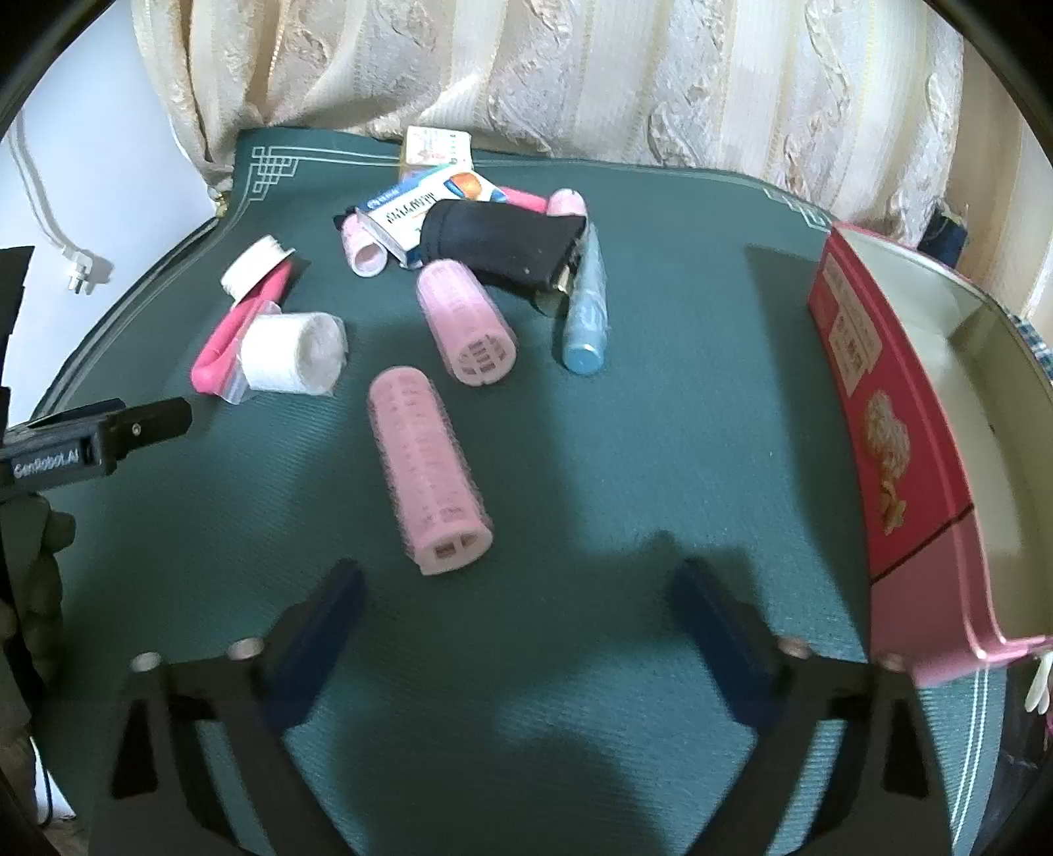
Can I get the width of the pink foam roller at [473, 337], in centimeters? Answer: 2.9 centimeters
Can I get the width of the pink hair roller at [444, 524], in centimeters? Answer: 2.4 centimeters
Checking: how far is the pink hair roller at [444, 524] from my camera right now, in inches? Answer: 4.1 inches
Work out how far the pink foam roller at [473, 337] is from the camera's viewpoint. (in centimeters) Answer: 14.8 centimeters
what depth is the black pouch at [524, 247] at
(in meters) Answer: 0.177 meters
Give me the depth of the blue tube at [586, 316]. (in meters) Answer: 0.163 meters
